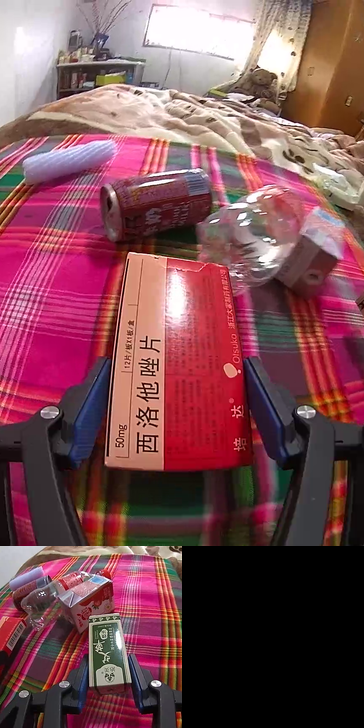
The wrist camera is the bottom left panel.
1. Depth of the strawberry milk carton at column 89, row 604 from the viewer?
It's roughly 17.1 cm from the lens.
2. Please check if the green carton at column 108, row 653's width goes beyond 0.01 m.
Yes.
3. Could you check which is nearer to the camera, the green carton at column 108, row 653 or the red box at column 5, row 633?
The green carton is nearer.
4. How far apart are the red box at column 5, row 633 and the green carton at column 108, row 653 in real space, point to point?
Straight line: 15.8 cm.
